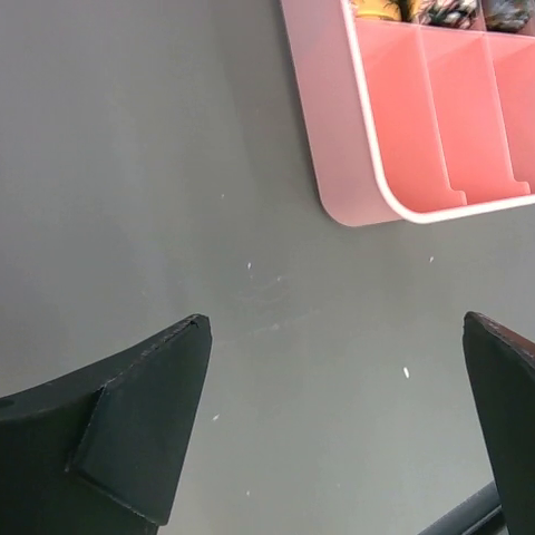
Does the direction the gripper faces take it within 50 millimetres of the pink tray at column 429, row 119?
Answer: No.
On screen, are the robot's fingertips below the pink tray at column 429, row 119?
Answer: Yes.
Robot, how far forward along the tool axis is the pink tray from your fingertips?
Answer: 161 millimetres.
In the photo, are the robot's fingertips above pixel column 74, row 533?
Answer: Yes.
